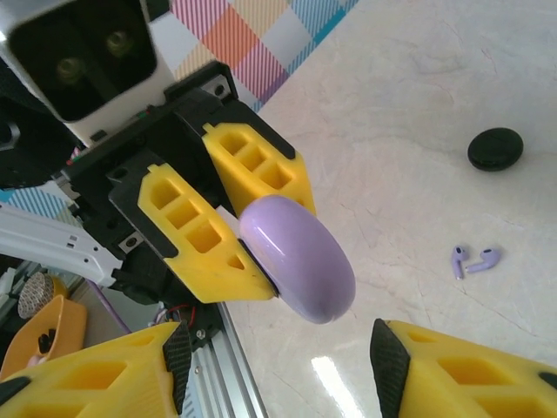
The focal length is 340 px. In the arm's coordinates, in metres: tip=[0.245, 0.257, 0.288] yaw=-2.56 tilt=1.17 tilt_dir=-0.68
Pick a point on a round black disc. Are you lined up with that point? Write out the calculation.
Round black disc: at (494, 148)
Where the gripper would land, going straight down: (476, 410)
Gap right in the image ≈ 0.092 m
Gap up in the image ≈ 0.228 m
Image right, in the arm's axes = (cos(yaw), sin(yaw)) = (cos(-2.56), sin(-2.56)) = (-0.836, -0.549)
Image up, in the arm's axes = (-sin(yaw), cos(yaw)) = (0.549, -0.836)
Move = gap right × image right + gap up × image up = 0.092 × (-0.836, -0.549) + 0.228 × (0.549, -0.836) = (0.048, -0.241) m
New position = tip + move = (0.245, 0.257) + (0.048, -0.241) = (0.293, 0.016) m
Distance to move = √(0.048² + (-0.241)²) = 0.246 m
Lined up (within 0.02 m)? 0.246 ≥ 0.02, so no
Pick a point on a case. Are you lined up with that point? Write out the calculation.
Case: at (300, 256)
Where the gripper would land, going straight down: (476, 410)
Gap right in the image ≈ 0.007 m (measured in the arm's xy plane; from this camera angle, the point appears left of the landing spot)
Gap up in the image ≈ 0.024 m
Image right, in the arm's axes = (cos(yaw), sin(yaw)) = (cos(-2.56), sin(-2.56)) = (-0.836, -0.549)
Image up, in the arm's axes = (-sin(yaw), cos(yaw)) = (0.549, -0.836)
Move = gap right × image right + gap up × image up = 0.007 × (-0.836, -0.549) + 0.024 × (0.549, -0.836) = (0.007, -0.024) m
New position = tip + move = (0.245, 0.257) + (0.007, -0.024) = (0.252, 0.233) m
Distance to move = √(0.007² + (-0.024)²) = 0.025 m
Lined up (within 0.02 m)? 0.025 ≥ 0.02, so no
